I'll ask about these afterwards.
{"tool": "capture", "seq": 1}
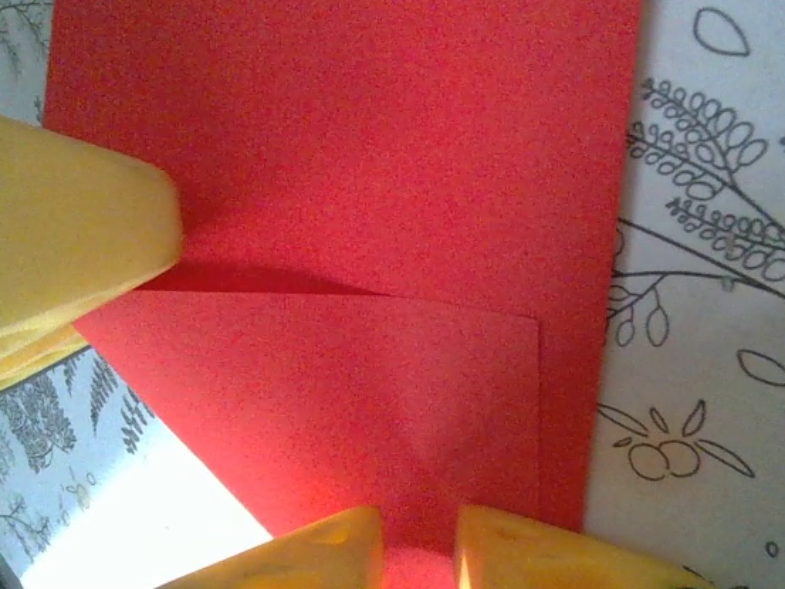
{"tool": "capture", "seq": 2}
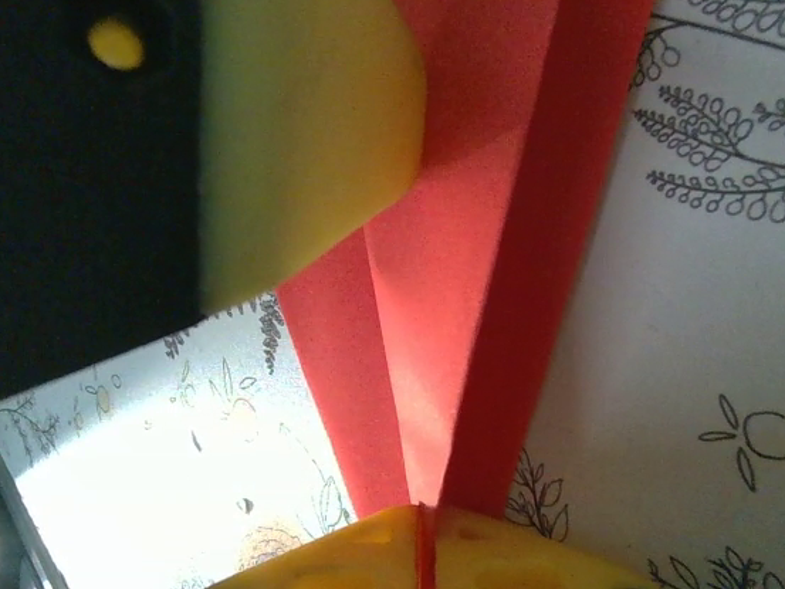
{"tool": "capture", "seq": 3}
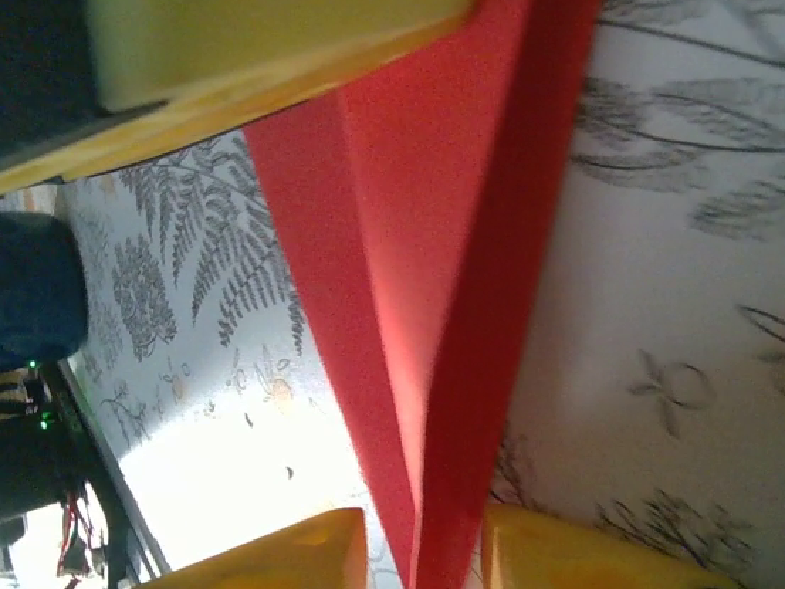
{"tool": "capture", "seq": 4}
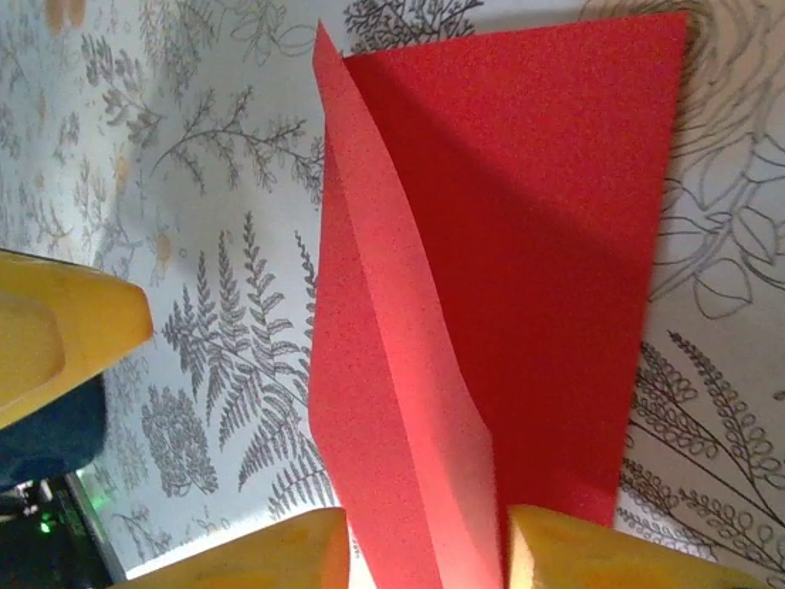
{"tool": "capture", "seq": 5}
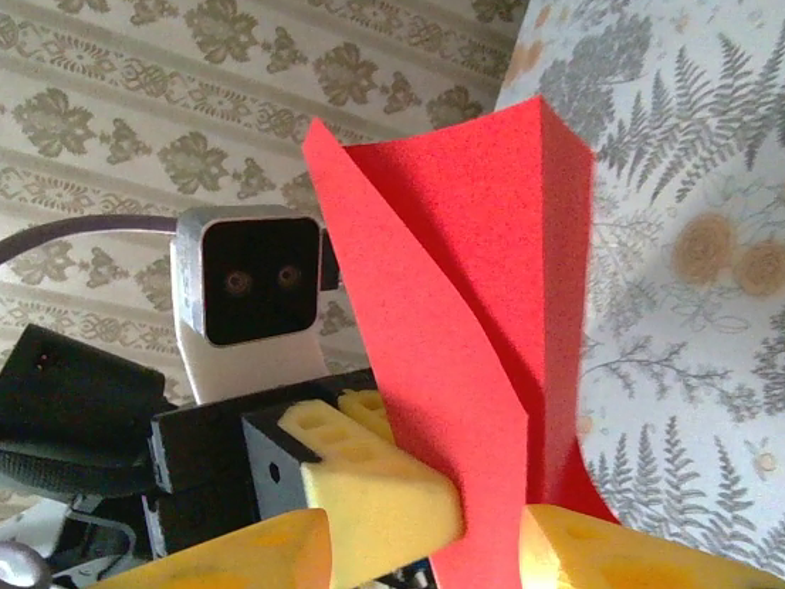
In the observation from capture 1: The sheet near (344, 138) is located 7 cm from the end effector's fingertips.
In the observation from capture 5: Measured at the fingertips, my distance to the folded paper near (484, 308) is 5 cm.
